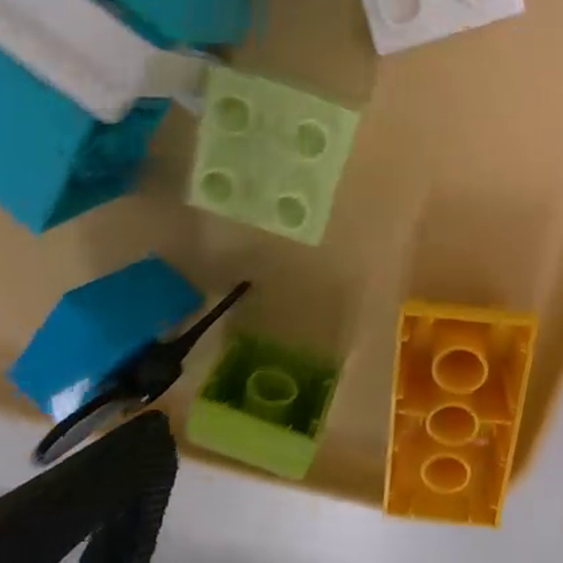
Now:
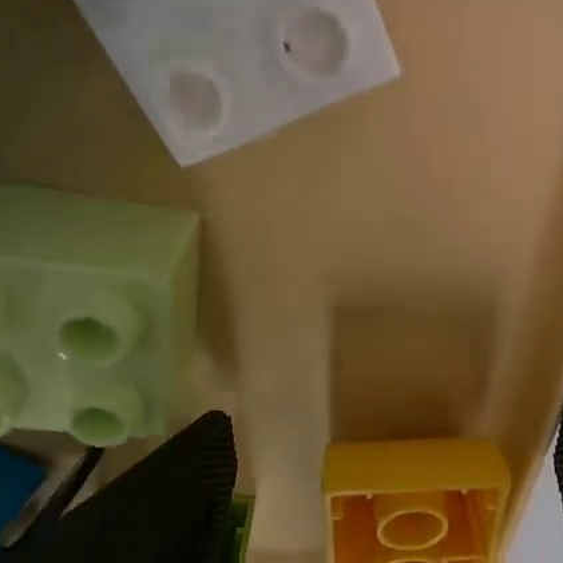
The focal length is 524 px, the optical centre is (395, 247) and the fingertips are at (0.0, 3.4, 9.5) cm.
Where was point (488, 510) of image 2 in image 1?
[521, 352]
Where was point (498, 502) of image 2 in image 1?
[529, 344]
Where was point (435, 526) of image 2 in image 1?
[478, 370]
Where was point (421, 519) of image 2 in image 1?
[468, 362]
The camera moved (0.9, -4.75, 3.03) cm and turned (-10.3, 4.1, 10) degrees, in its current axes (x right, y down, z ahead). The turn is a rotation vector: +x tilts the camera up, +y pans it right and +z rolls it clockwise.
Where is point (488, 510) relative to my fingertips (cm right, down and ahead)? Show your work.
Same point in image 1: (521, 352)
Lens distortion: small
Corrected for the turn = (521, 352) rotated by (10.3, -4.1, -10) degrees = (488, 237)
Parallax in y = 237 - 510 = -273 px
Pixels from centre = 237 - 247 = -10 px
Depth = (focal length * move down - pixels from centre * move ahead) / parallax = (524 * (-4.75) - (-10) * 3.03) / (-273) = (-2489 - (-30.3)) / (-273) = -2458.7 / (-273) = 9.0 cm
Right of the camera = (x - centre x) * depth / focal length = (488 - 395) * 9.0 / 524 = 1.6 cm
Down from the camera = (y - centre y) * depth / focal length = (510 - 247) * 9.0 / 524 = 4.5 cm
From the fingertips = (right, down, depth) - fingertips = (1.6, 4.5, 9.0) - (0.0, 3.4, 9.5) = (1.6, 1.1, -0.5) cm
Between the fingers? yes
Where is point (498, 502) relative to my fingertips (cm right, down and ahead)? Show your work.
Same point in image 1: (529, 344)
Lens distortion: small
Corrected for the turn = (529, 344) rotated by (10.3, -4.1, -10) degrees = (495, 228)
Parallax in y = 228 - 502 = -274 px
Pixels from centre = 228 - 247 = -19 px
Depth = (focal length * move down - pixels from centre * move ahead) / parallax = (524 * (-4.75) - (-19) * 3.03) / (-274) = (-2489 - (-57.57)) / (-274) = -2431.43 / (-274) = 8.9 cm
Right of the camera = (x - centre x) * depth / focal length = (498 - 395) * 8.9 / 524 = 1.7 cm
Down from the camera = (y - centre y) * depth / focal length = (502 - 247) * 8.9 / 524 = 4.3 cm
From the fingertips = (right, down, depth) - fingertips = (1.7, 4.3, 8.9) - (0.0, 3.4, 9.5) = (1.7, 0.9, -0.6) cm
Between the fingers? yes
